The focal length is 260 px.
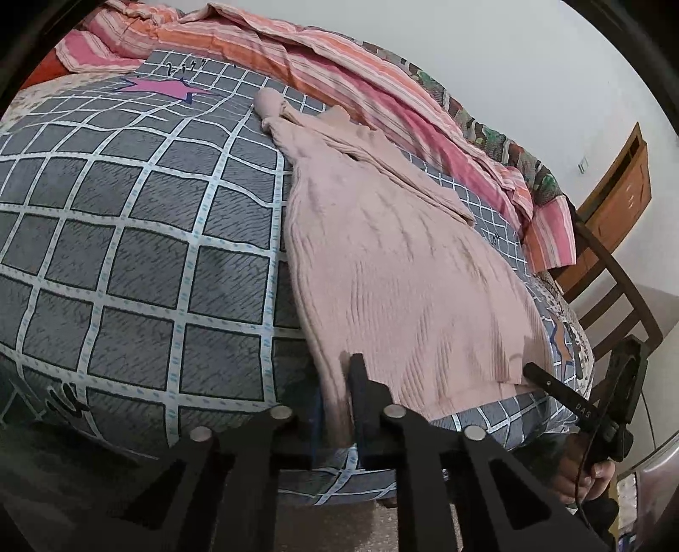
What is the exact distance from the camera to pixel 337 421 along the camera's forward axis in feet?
0.307

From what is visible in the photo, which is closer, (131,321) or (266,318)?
(131,321)

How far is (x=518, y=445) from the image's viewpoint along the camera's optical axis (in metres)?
0.182

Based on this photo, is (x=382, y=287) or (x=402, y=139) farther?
(x=402, y=139)

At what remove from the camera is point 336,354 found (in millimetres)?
110

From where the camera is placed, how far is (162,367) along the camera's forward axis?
0.087m

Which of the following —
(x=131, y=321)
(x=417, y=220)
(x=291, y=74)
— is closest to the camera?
(x=131, y=321)

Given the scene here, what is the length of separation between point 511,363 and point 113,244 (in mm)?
308

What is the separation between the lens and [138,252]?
0.308ft

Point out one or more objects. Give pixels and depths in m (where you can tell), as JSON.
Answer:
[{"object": "pale pink ribbed sweater", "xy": [382, 255], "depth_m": 0.158}, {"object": "wooden cabinet", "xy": [615, 191]}, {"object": "grey checked quilt", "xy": [127, 255], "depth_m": 0.091}]

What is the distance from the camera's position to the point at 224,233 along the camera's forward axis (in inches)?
4.79

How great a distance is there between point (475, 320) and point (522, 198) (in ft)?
2.297

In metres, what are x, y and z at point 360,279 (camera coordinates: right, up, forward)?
(0.013, 0.008, 0.139)

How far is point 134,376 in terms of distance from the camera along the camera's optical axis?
3.09 inches

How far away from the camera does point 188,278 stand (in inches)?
4.17

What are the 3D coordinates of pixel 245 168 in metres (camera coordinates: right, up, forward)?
(-0.059, 0.083, 0.150)

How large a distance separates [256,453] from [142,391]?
0.059 m

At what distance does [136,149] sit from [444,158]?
2.000 ft
